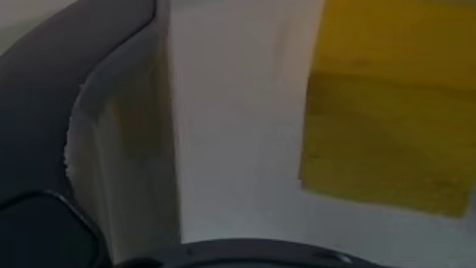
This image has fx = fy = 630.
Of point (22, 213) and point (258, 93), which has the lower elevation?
point (258, 93)
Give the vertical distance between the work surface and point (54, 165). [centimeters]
11.0
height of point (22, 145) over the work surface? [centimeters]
10.8
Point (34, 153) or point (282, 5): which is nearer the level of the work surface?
point (282, 5)
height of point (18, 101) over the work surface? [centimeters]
10.1
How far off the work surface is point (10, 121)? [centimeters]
10.5
